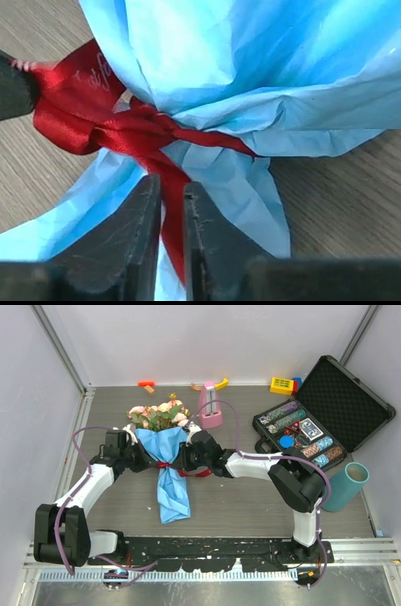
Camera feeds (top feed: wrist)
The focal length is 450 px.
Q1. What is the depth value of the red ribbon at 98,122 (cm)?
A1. 14.6

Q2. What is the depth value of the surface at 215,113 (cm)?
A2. 14.1

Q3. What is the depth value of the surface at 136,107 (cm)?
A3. 15.6

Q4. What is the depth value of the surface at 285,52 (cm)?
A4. 13.4

